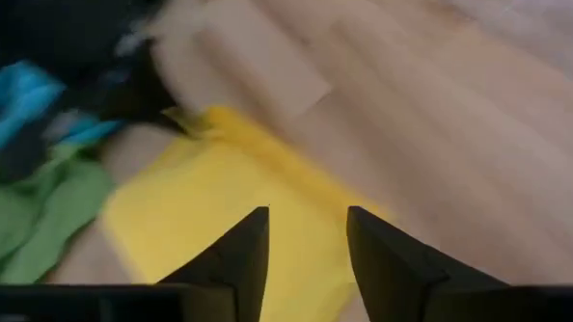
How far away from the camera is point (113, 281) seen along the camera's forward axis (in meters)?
0.267

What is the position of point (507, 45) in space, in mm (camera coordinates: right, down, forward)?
(142, -74, 201)

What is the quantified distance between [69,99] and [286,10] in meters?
0.199

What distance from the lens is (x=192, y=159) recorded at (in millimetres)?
279

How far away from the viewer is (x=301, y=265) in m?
0.205

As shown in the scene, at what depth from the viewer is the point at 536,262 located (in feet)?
0.516

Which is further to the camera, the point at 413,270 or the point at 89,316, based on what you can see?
the point at 413,270

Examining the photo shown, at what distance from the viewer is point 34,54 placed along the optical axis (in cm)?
18.4

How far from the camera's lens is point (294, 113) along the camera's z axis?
9.89 inches

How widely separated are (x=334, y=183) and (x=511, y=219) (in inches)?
4.02

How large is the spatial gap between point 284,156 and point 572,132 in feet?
0.568

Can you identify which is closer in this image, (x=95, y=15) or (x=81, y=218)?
(x=95, y=15)

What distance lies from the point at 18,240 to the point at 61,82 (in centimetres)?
23.6

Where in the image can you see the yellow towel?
(218, 229)

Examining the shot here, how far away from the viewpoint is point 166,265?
24.9 centimetres

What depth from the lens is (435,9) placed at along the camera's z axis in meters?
0.232

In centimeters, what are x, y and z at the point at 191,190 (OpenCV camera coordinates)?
(-8.1, 2.5, 26.7)

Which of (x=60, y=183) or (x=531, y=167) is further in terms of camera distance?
(x=60, y=183)
